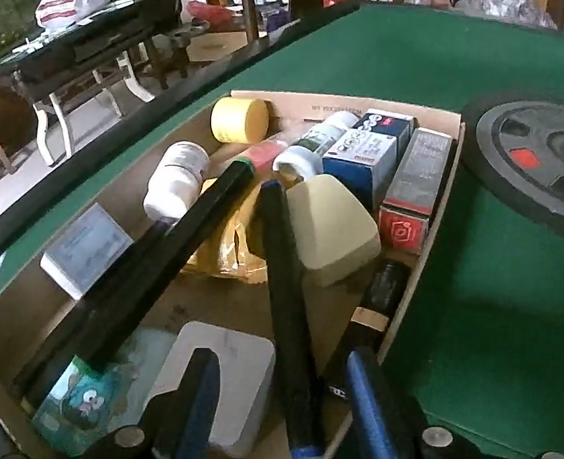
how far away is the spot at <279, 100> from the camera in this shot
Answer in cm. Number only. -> 32.7
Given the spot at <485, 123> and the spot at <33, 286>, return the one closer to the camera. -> spot at <33, 286>
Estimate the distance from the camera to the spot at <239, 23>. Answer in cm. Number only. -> 227.7
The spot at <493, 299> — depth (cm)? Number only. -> 18.5
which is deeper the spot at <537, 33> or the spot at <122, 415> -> spot at <537, 33>
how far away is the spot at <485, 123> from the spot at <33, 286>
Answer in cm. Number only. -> 35.6
